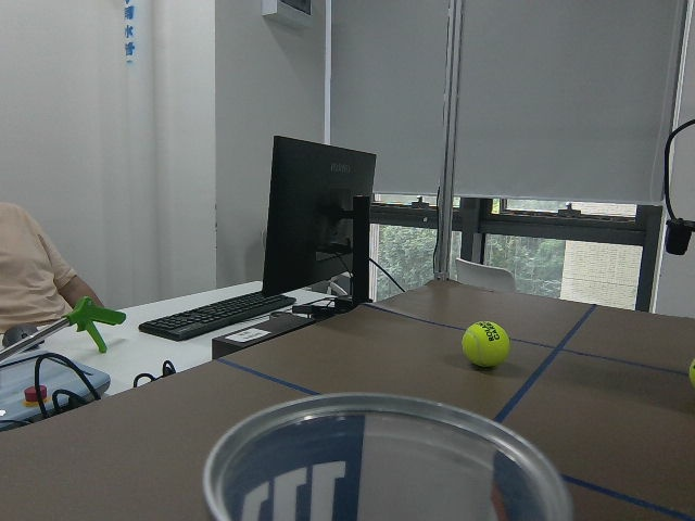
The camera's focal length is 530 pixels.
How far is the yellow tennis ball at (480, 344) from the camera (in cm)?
78.9
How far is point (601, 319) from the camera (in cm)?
109.7
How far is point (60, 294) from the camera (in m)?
1.688
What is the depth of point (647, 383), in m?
0.753
